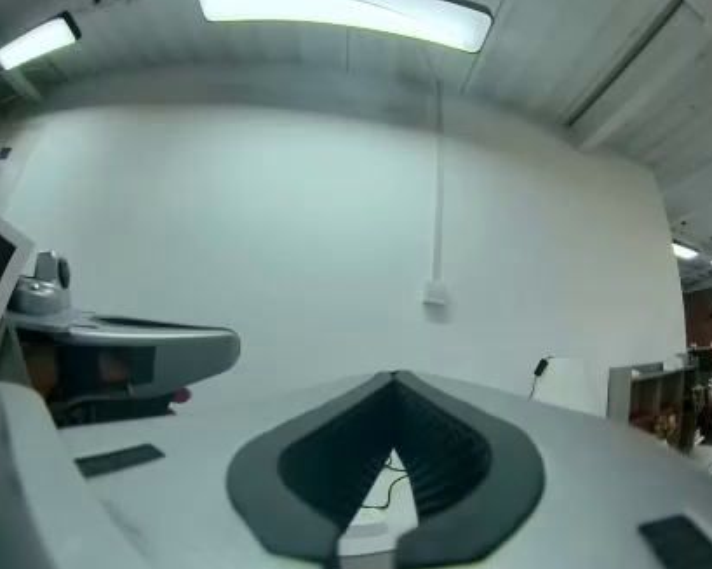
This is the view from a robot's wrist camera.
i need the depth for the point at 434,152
Around 117.0 centimetres.
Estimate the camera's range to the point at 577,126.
The point at 577,126 sits about 118.6 centimetres away.
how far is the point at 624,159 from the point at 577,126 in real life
59.2 centimetres or so.
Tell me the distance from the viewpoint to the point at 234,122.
The camera is 117.1 centimetres from the point at 234,122.
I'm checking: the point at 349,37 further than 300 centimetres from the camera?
no
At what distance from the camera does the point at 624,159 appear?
125.1 centimetres, roughly.
